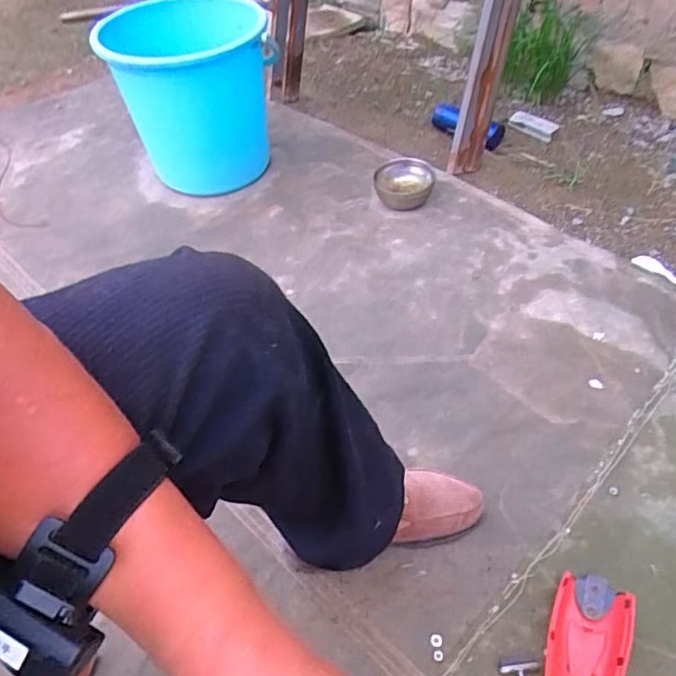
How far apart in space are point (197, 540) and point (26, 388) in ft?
0.34

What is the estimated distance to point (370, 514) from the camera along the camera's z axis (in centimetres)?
56.1

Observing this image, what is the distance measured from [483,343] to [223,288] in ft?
2.11

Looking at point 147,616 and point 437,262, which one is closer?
point 147,616

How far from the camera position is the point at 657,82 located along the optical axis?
1.21 m

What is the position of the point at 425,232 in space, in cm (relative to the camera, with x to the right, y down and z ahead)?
(17.3, -20.8, 110.8)

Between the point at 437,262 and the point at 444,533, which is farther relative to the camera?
the point at 437,262

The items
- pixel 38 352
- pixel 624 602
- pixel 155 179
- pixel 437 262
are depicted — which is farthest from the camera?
pixel 155 179

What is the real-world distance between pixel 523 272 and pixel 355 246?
0.32m

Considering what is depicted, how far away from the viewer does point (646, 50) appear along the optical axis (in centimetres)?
116.7

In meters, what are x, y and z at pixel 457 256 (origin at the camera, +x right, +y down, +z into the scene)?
(0.223, -0.152, 1.045)

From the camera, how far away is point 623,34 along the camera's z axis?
1.17 meters

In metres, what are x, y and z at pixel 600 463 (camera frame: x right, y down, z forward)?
(0.357, 0.170, 0.750)

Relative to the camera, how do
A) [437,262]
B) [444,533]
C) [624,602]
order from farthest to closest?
1. [437,262]
2. [444,533]
3. [624,602]

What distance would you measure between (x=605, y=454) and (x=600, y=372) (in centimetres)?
14.6

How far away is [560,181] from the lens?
1.15 meters

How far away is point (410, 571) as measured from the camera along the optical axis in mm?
679

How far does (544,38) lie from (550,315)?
0.68 m

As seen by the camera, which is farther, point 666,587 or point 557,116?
point 557,116

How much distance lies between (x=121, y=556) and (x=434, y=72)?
63.22 inches

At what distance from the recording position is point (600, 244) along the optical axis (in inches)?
40.47

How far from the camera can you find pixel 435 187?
1.14 metres

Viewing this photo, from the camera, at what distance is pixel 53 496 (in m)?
0.25
